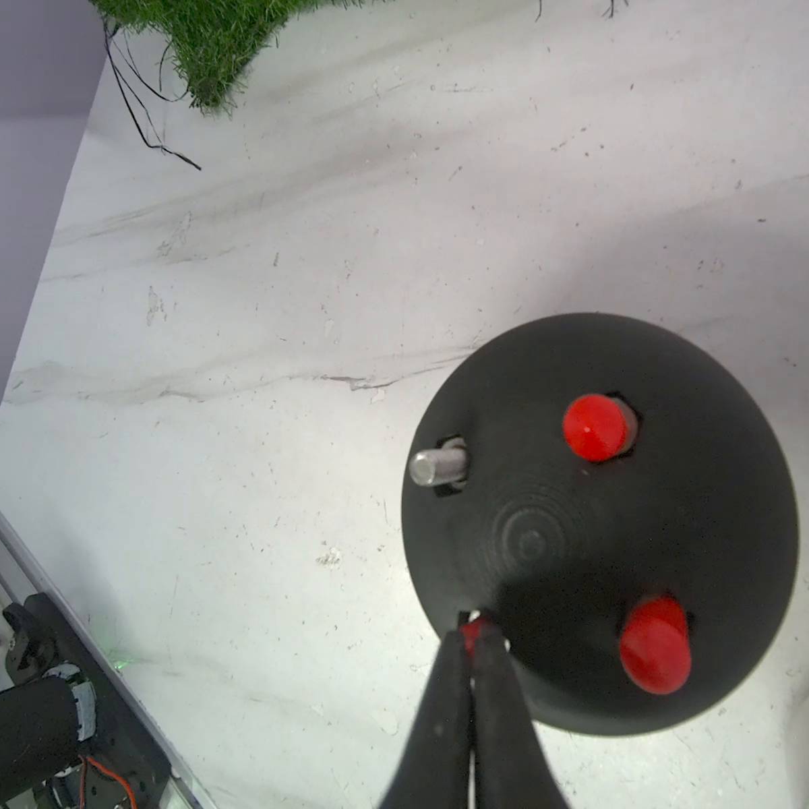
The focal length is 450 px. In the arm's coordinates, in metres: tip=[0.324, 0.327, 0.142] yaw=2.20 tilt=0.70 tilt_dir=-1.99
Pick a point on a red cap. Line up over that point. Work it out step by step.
Red cap: pixel (656, 633)
Where the gripper would land: (574, 547)
Gap right in the image ≈ 0.037 m
Gap up in the image ≈ 0.009 m, ignoring height (the point only appears below the landing spot because of the viewpoint)
Image right, in the arm's axes = (cos(yaw), sin(yaw)) = (cos(2.20), sin(2.20)) = (-0.589, 0.808)
Image up, in the arm's axes = (-sin(yaw), cos(yaw)) = (-0.808, -0.589)
Move = gap right × image right + gap up × image up = 0.037 × (-0.589, 0.808) + 0.009 × (-0.808, -0.589) = (-0.029, 0.025) m
Goal = tip + move = (0.324, 0.327) + (-0.029, 0.025) = (0.295, 0.352) m
Length of the move = √((-0.029)² + 0.025²) = 0.038 m
Lined up already (within 0.02 m)? 0.038 ≥ 0.02, so no
